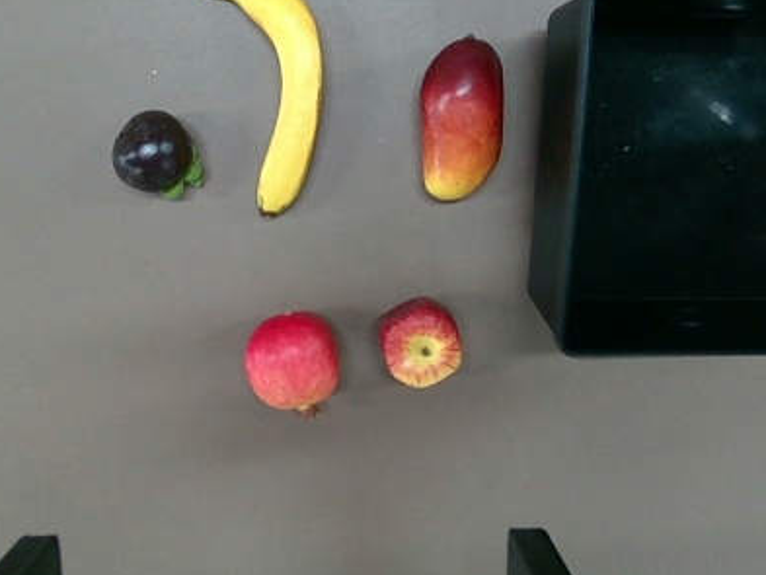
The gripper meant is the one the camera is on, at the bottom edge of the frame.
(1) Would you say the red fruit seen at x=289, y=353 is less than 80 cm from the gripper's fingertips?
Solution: Yes.
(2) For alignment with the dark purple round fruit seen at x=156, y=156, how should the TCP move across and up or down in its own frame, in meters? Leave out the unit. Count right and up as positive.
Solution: (-0.125, 0.106)
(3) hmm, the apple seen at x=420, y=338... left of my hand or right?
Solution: right
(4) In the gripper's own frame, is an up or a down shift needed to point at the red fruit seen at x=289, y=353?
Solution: down
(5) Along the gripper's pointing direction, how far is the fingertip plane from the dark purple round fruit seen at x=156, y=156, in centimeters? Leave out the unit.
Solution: 40.9
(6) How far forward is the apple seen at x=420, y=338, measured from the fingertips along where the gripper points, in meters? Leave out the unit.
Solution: 0.419
